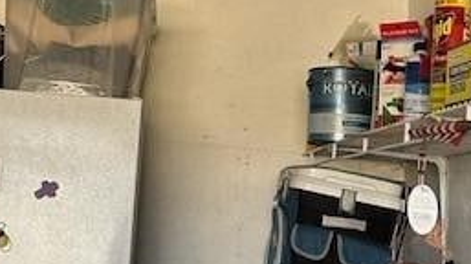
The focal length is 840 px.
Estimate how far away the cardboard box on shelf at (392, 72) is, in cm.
202.1
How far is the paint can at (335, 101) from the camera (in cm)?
232.2
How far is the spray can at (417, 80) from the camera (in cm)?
188.2
